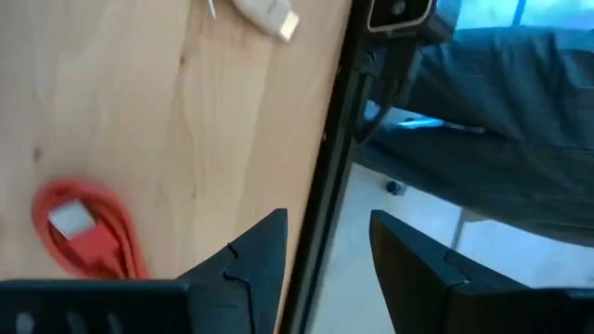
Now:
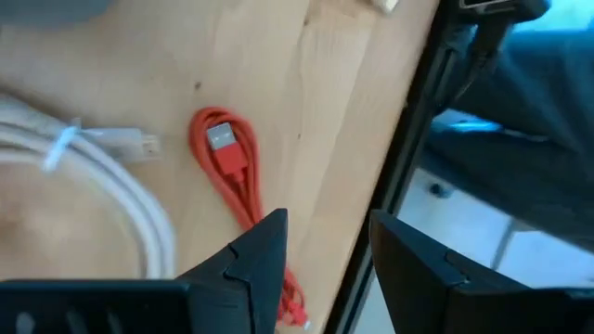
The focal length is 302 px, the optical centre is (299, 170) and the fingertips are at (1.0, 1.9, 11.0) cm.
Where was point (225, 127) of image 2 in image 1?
[77, 206]
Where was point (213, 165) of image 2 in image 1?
[65, 257]
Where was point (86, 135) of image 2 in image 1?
out of view
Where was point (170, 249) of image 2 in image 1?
out of view
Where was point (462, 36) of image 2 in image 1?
[374, 59]
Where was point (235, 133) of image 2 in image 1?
[92, 211]
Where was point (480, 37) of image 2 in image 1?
[390, 62]
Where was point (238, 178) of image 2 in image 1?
[109, 262]
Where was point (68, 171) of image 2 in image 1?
out of view
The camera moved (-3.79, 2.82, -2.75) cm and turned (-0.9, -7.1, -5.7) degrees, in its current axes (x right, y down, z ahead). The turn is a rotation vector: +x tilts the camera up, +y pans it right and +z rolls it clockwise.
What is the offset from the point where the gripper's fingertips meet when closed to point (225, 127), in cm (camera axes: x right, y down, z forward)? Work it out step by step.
Same point in image 1: (77, 206)
Lens distortion: small
Without the rotation = (77, 206) rotated by (0.9, 7.1, 5.7) degrees = (128, 180)
Shift in x = 128 - 225 = -97 px
Pixels from centre = 128 - 299 = -171 px
Depth = (focal length * move right - pixels from centre * move ahead) / shift = (302 * (-3.79) - (-171) * (-2.75)) / (-97) = (-1144.58 - 470.25) / (-97) = -1614.83 / (-97) = 16.6 cm
Right of the camera = (x - centre x) * depth / focal length = (225 - 299) * 16.6 / 302 = -4.1 cm
Down from the camera = (y - centre y) * depth / focal length = (127 - 170) * 16.6 / 302 = -2.4 cm
Offset = (right, down, depth) - fingertips = (-4.1, -2.4, 16.6) - (1.0, 1.9, 11.0) = (-5.1, -4.3, 5.6) cm
Would the fingertips close on that exact spot? no
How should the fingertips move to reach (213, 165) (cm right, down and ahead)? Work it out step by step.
Same point in image 1: (65, 257)
Lens distortion: small
Without the rotation = (65, 257) rotated by (0.9, 7.1, 5.7) degrees = (114, 225)
Shift in x = 114 - 213 = -99 px
Pixels from centre = 114 - 299 = -185 px
Depth = (focal length * move right - pixels from centre * move ahead) / shift = (302 * (-3.79) - (-185) * (-2.75)) / (-99) = (-1144.58 - 508.75) / (-99) = -1653.33 / (-99) = 16.7 cm
Right of the camera = (x - centre x) * depth / focal length = (213 - 299) * 16.7 / 302 = -4.8 cm
Down from the camera = (y - centre y) * depth / focal length = (165 - 170) * 16.7 / 302 = -0.3 cm
Offset = (right, down, depth) - fingertips = (-4.8, -0.3, 16.7) - (1.0, 1.9, 11.0) = (-5.8, -2.2, 5.7) cm
Would the fingertips close on that exact spot? no
